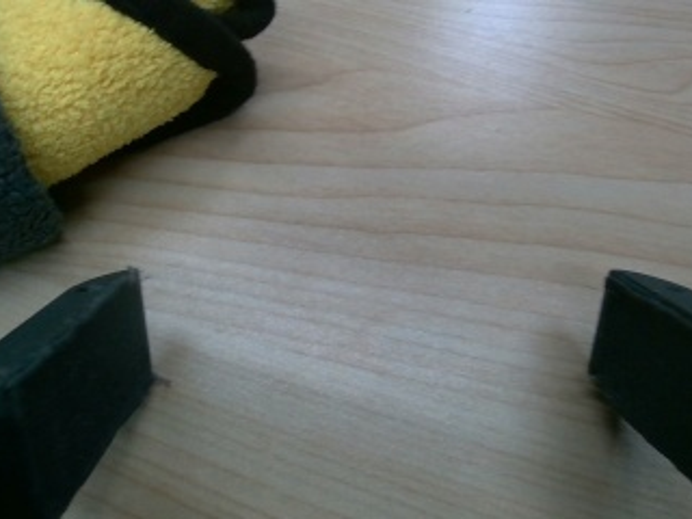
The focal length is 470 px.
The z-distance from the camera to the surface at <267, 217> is 11.6 cm.
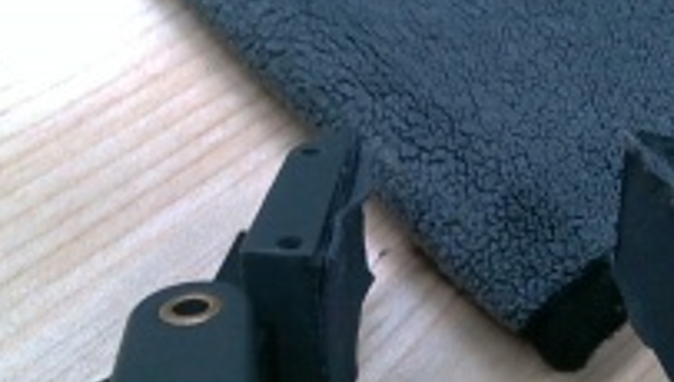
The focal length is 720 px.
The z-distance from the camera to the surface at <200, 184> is 13.3 cm.
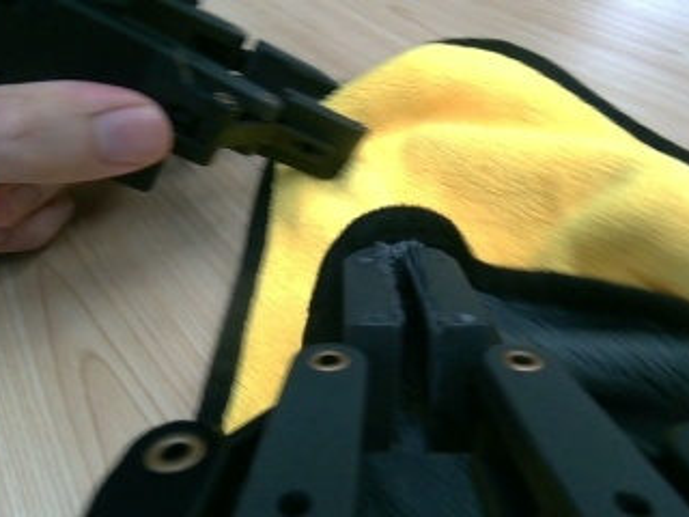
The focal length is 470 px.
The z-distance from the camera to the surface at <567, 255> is 14.3 cm.
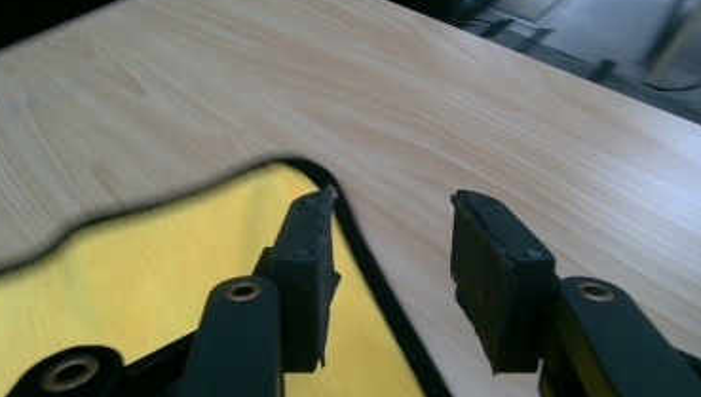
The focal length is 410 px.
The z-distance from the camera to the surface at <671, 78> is 125.2 cm.
